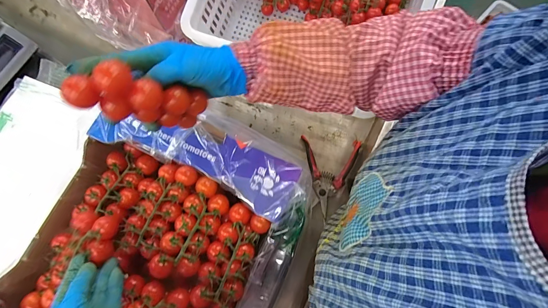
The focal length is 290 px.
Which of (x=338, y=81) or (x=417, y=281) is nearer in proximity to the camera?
(x=417, y=281)

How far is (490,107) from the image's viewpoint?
0.694ft

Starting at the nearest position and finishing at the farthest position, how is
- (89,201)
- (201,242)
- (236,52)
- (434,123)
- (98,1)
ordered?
(434,123), (236,52), (201,242), (89,201), (98,1)

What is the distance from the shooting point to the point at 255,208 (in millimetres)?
375

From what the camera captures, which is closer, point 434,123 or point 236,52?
point 434,123

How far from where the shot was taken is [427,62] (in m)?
0.275

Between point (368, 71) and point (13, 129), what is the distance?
738mm

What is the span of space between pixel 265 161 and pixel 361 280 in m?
0.208

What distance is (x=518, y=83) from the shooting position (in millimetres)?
196

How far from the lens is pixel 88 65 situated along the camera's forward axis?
25.3cm

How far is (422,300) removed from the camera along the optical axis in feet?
0.567

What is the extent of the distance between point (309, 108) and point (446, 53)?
0.150 meters

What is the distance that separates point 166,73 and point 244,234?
0.730 ft

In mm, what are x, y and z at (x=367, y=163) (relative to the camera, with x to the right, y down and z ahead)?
(104, 11, 321)

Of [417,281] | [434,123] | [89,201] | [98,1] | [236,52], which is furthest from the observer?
[98,1]

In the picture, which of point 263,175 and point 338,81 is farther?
point 263,175

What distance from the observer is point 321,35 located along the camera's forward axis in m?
0.305

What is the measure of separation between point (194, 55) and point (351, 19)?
0.440m

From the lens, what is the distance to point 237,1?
0.671m

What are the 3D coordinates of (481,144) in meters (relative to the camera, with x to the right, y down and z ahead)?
(0.142, -0.007, 0.196)

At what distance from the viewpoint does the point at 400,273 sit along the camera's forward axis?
0.192 meters

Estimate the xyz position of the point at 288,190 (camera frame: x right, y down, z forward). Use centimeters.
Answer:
(1.9, 4.8, 37.9)

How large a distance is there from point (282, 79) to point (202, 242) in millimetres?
228
